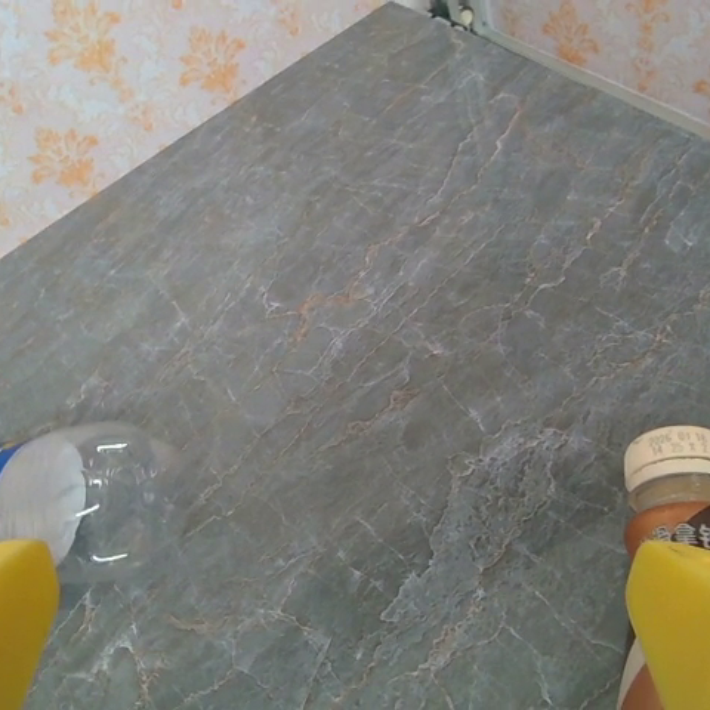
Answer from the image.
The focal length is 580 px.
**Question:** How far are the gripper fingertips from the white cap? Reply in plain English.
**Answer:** About 12.8 cm.

